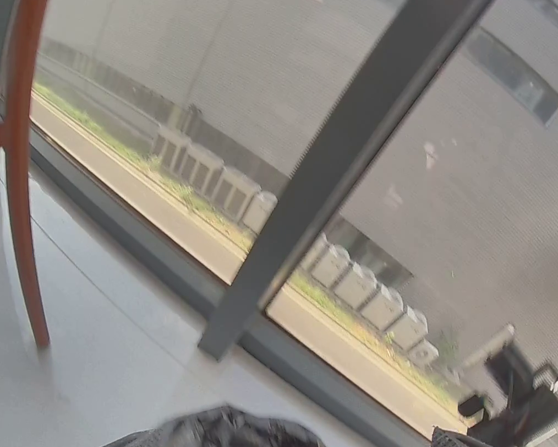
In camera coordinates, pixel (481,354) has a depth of 49.3 centimetres.
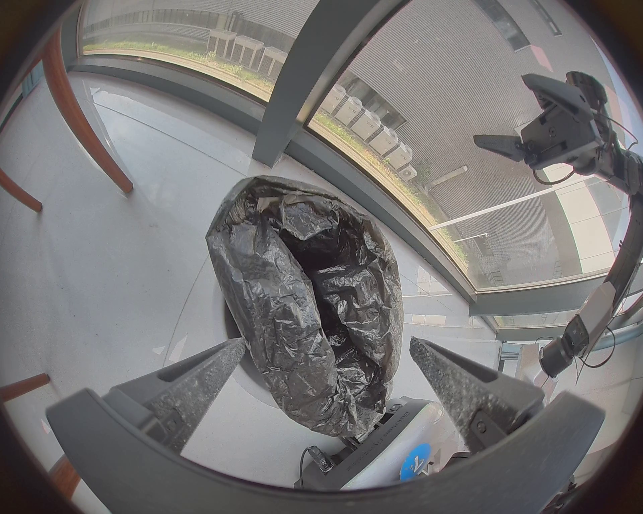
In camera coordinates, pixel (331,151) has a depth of 44.4 centimetres.
